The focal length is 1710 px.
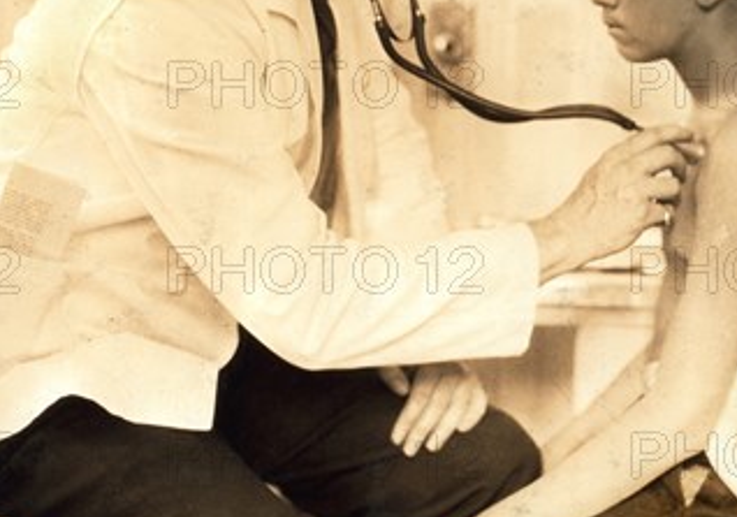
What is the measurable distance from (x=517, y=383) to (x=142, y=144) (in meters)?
0.54

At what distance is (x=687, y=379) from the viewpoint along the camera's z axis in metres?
2.03

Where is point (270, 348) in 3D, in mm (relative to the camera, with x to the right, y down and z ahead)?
(-117, 108, 2053)

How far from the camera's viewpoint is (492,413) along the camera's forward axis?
2.10m

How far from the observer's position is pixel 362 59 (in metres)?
2.09

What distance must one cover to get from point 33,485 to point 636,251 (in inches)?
30.4

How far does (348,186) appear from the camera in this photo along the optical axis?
206cm

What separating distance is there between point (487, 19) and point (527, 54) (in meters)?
0.06

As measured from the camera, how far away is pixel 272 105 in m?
2.01

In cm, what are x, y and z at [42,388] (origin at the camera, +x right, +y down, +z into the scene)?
(-38, 15, 203)

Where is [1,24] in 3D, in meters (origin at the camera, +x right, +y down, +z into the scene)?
(-0.46, -0.29, 2.14)

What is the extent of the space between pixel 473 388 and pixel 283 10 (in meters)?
0.51

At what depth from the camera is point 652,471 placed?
206 cm

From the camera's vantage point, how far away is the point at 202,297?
2037 mm

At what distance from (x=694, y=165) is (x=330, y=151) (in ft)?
1.44

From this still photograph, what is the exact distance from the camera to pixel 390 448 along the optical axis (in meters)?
2.09

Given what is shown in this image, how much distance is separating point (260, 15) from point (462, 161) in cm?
31

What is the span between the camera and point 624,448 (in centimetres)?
206
